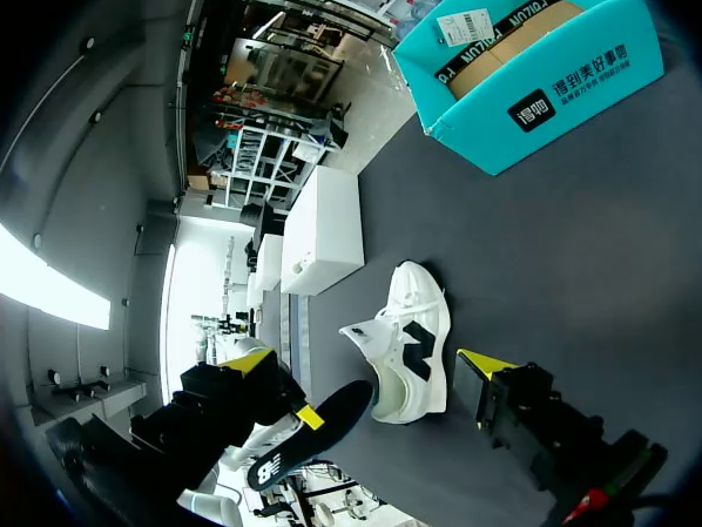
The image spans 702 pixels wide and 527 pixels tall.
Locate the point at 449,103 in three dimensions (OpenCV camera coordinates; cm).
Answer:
(17.3, -29.2, 35.4)

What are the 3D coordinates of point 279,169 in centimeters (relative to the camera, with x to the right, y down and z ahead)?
(-130.0, -168.8, 410.3)

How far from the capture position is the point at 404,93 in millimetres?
1988

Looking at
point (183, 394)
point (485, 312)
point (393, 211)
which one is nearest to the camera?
point (183, 394)

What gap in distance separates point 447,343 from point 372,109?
2.893 meters

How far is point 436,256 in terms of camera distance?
433mm

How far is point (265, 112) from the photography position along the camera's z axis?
269.2 cm

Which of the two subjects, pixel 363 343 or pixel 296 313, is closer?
pixel 363 343

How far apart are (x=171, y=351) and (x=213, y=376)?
5.067 m

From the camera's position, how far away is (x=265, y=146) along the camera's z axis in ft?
12.030

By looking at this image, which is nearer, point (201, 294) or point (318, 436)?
point (318, 436)

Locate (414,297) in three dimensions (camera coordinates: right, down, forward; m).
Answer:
(0.104, 0.056, 0.390)

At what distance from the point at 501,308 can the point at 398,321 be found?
16.2 cm

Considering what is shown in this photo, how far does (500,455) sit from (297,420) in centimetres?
36.0

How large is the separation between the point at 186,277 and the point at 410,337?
491.0cm

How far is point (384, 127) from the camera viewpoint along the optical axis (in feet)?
7.259

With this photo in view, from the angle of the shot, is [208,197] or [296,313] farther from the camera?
[208,197]

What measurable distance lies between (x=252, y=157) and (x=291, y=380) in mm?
3791

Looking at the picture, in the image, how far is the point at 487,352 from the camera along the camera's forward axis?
1.010 feet

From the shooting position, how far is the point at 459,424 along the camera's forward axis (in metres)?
0.318

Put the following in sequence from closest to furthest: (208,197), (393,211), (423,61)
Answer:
(423,61) → (393,211) → (208,197)

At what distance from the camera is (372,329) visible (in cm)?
36.2

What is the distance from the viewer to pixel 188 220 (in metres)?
4.278
